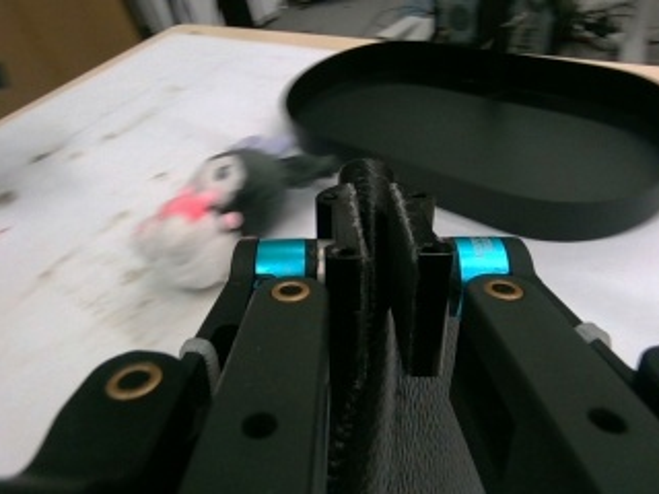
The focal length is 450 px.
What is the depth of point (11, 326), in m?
0.287
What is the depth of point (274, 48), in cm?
54.1
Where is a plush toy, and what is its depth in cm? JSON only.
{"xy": [225, 208], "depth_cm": 26.6}
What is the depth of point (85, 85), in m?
0.581
